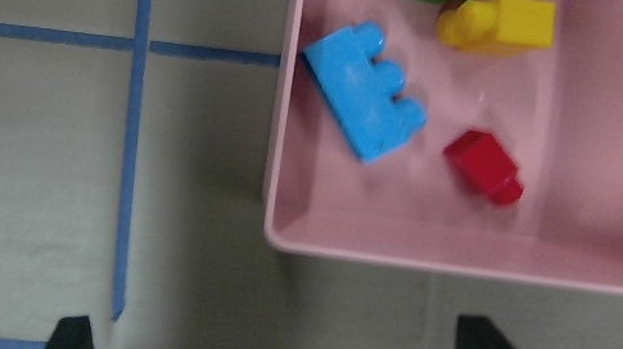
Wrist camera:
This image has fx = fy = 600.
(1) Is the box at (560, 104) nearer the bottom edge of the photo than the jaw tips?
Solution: No.
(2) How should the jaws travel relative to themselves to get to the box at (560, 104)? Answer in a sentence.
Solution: Along the gripper's own axes, the box is offset from the fingertips by 9.5 in right, 1.2 in up and 12.2 in forward.
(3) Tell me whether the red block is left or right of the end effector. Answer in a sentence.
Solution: The red block lies to the gripper's right.
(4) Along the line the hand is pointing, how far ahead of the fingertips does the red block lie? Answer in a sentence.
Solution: Looking down the gripper's axis, the fingertips are behind the red block by 10.5 in.
